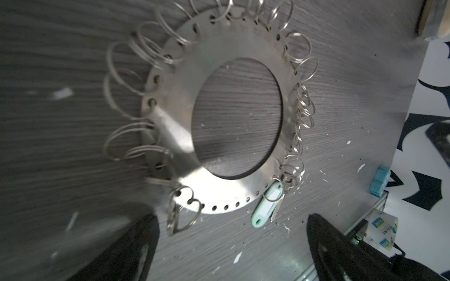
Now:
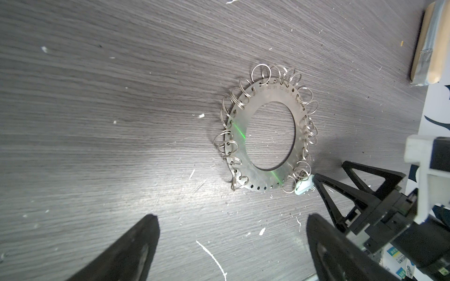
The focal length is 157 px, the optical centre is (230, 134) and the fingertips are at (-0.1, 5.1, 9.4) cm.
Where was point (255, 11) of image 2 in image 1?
out of view
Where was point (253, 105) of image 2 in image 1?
[202, 65]
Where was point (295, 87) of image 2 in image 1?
[281, 32]
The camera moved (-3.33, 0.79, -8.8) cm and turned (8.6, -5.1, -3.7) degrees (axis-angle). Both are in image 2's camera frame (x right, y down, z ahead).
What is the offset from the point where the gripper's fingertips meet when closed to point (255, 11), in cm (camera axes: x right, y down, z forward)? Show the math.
Same point in image 1: out of view, so can't triangulate
Depth: about 17.3 cm
Right of the camera: about 2.7 cm
Down from the camera: about -12.6 cm
From the fingertips = (right, down, depth) - fingertips = (2.7, -12.6, 17.3) - (-0.1, 5.1, 9.4) = (2.8, -17.7, 7.9) cm
Would the fingertips close on that exact spot? no
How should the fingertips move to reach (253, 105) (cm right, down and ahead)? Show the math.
Same point in image 1: (202, 65)
Lens distortion: small
With the camera's turn undone = (202, 65) rotated by (-8.6, 5.1, 3.7) degrees = (221, 91)
Shift in x = 221 - 253 = -32 px
Pixels from centre = 221 - 230 = -9 px
Depth = (focal length * move right - pixels from centre * move ahead) / shift = (157 * (-3.33) - (-9) * (-8.8)) / (-32) = (-522.81 - 79.2) / (-32) = -602.01 / (-32) = 18.8 cm
Right of the camera: about 2.8 cm
Down from the camera: about -3.2 cm
From the fingertips = (right, down, depth) - fingertips = (2.8, -3.2, 18.8) - (-0.1, 5.1, 9.4) = (2.9, -8.3, 9.4) cm
Would the fingertips close on that exact spot? no
